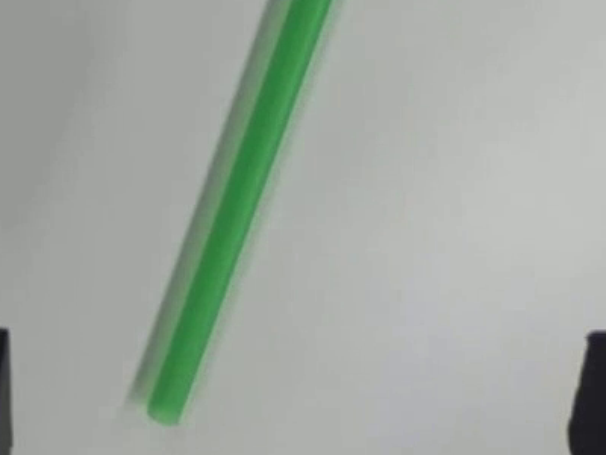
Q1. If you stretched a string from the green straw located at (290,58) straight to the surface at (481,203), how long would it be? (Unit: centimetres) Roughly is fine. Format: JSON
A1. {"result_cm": 6}

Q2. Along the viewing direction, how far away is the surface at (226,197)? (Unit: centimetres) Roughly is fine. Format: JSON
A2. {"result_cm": 23}

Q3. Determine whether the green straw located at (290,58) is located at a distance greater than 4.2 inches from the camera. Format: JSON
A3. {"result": true}

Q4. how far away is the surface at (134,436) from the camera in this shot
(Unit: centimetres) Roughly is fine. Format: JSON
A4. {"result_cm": 24}

